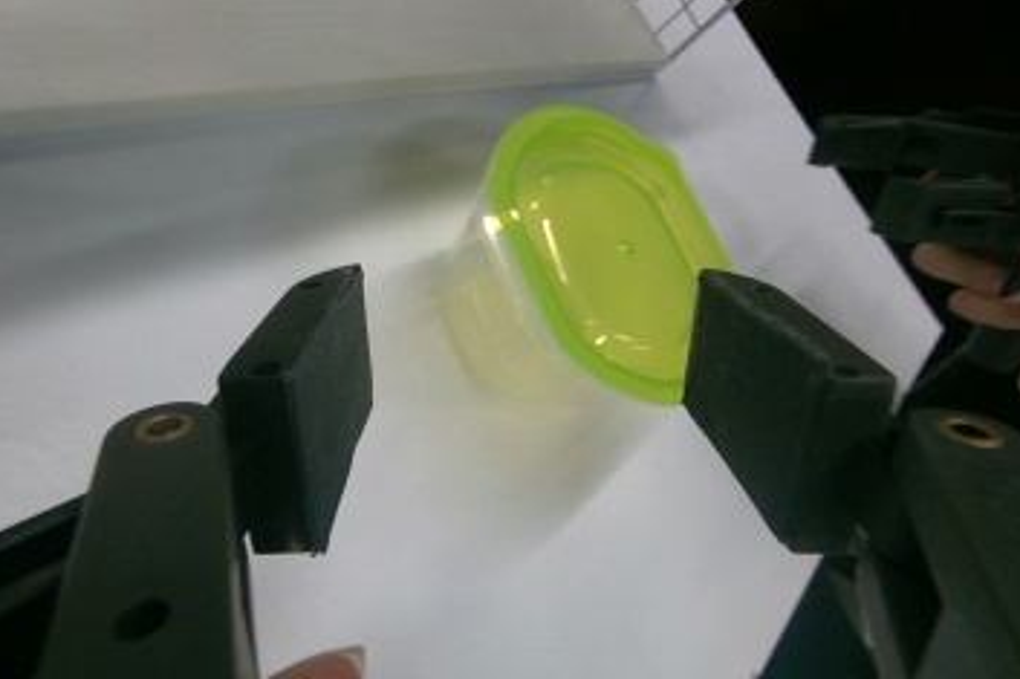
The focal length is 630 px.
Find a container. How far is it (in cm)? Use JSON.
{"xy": [588, 244], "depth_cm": 19.2}
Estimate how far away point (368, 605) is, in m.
0.169
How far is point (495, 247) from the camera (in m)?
0.170
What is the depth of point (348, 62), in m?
0.222
